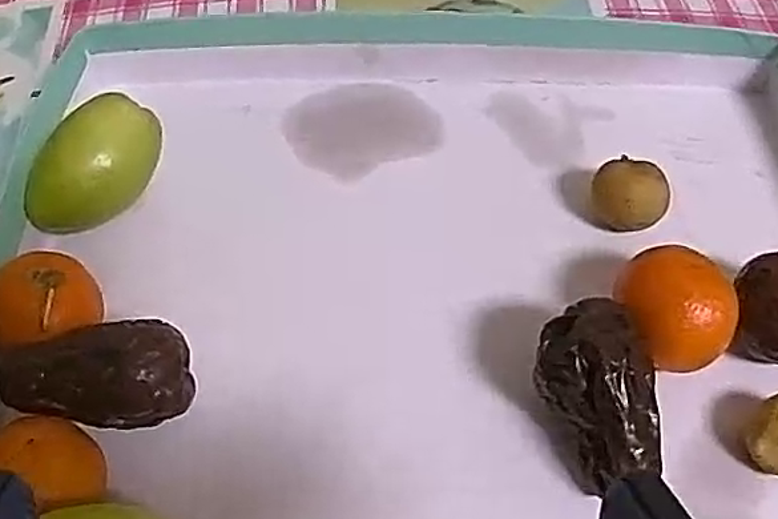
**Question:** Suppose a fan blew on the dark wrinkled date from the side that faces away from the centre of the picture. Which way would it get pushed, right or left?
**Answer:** right

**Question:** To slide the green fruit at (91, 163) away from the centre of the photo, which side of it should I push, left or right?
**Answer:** right

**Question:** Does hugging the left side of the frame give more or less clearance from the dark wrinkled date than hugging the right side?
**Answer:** less

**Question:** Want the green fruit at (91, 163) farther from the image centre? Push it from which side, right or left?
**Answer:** right

